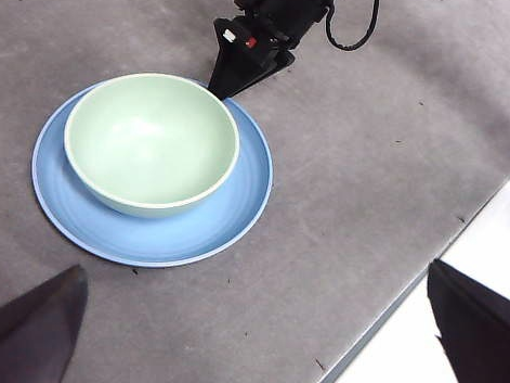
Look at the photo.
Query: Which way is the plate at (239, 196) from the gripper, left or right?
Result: left
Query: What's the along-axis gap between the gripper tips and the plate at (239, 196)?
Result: 0.292 m
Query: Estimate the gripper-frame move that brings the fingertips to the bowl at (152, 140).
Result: left by 0.101 m / down by 0.074 m / forward by 0.329 m
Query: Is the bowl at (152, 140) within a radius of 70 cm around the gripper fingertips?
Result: yes
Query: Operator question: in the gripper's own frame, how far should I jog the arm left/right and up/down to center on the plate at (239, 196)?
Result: left by 0.018 m / down by 0.114 m
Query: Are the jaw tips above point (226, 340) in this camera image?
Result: yes
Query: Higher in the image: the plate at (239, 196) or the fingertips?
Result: the plate at (239, 196)
